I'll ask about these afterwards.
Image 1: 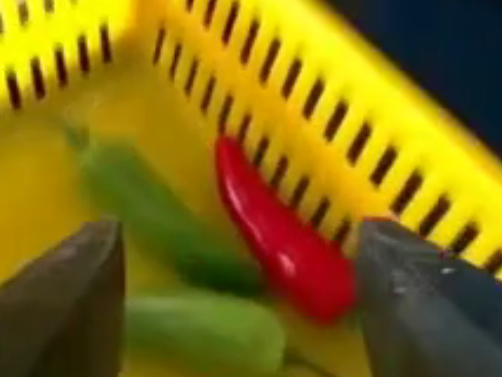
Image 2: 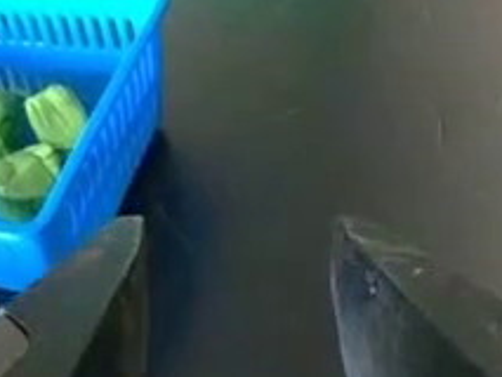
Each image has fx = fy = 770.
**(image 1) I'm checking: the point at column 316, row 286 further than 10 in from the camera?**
No

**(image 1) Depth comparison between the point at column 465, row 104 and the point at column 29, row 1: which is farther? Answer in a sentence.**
The farther one is the point at column 465, row 104.

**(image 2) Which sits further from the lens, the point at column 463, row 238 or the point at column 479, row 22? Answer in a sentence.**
It's the point at column 479, row 22.

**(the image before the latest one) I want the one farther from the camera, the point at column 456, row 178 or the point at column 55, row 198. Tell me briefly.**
Probably the point at column 55, row 198.

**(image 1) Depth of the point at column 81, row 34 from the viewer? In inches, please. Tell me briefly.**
Close to 7.6 in.

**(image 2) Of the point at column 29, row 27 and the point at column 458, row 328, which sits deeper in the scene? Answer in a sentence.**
I'd go with the point at column 29, row 27.

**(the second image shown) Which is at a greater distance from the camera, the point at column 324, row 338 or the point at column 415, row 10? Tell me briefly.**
Farther: the point at column 415, row 10

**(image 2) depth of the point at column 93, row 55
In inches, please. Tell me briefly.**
Estimated at 11.6 in.

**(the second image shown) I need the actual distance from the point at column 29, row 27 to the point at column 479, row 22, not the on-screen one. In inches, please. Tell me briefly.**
Somewhere around 7.2 in.

